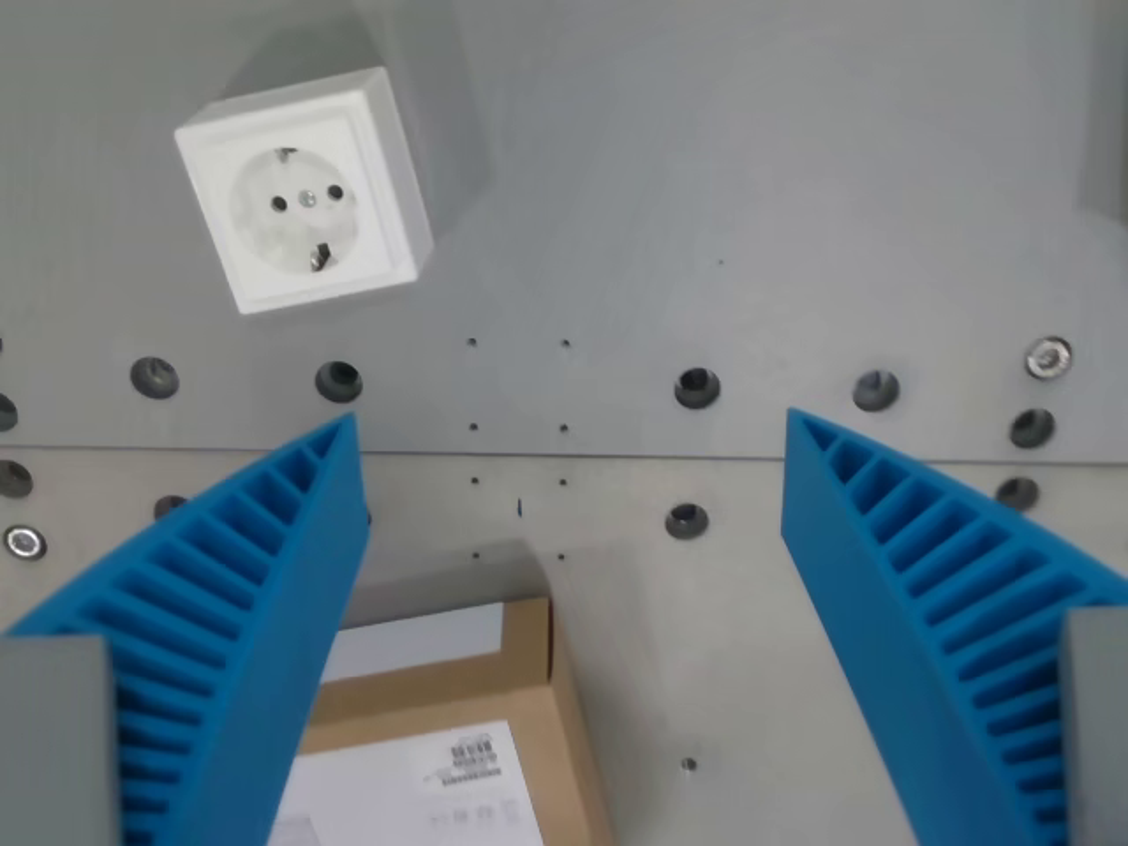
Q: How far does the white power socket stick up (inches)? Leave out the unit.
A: 2.0
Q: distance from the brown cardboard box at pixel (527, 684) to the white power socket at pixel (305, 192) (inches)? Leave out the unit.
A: 7.8
